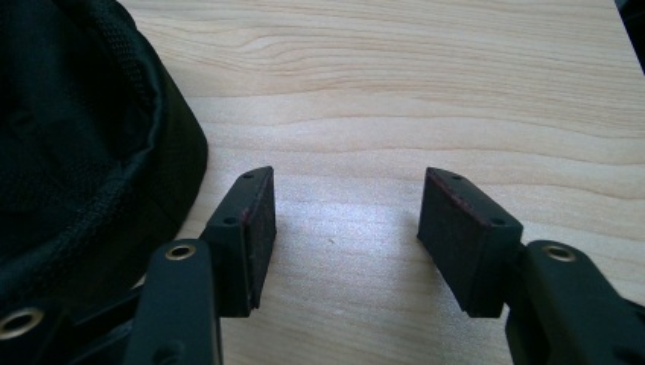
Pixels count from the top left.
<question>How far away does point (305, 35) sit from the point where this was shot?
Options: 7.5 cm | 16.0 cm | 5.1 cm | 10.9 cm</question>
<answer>16.0 cm</answer>
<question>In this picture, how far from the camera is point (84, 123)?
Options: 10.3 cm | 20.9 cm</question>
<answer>10.3 cm</answer>
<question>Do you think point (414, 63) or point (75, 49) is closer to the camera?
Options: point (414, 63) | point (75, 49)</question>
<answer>point (75, 49)</answer>
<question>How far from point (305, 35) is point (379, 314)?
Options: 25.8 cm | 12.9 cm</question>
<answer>12.9 cm</answer>
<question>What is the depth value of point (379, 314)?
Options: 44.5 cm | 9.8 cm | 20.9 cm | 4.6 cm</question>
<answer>9.8 cm</answer>
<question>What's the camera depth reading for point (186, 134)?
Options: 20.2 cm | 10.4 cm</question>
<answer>10.4 cm</answer>
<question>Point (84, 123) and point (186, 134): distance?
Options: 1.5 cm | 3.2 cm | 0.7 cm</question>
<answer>3.2 cm</answer>
